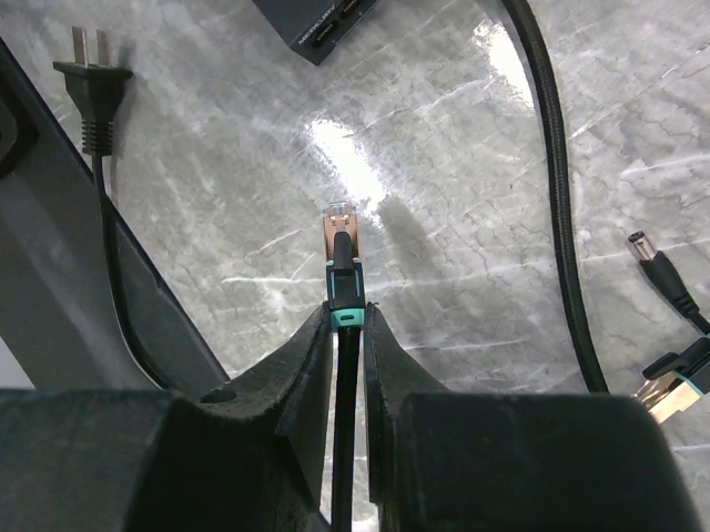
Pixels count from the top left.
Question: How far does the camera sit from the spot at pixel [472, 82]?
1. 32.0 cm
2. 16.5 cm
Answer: 2.

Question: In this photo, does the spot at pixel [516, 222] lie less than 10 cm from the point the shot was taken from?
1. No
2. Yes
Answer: 1.

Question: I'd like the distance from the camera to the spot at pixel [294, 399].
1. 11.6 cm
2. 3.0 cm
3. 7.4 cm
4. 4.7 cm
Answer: 3.

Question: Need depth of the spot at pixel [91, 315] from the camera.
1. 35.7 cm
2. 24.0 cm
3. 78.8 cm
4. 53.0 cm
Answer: 2.

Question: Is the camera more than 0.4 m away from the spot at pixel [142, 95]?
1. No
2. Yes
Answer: 1.

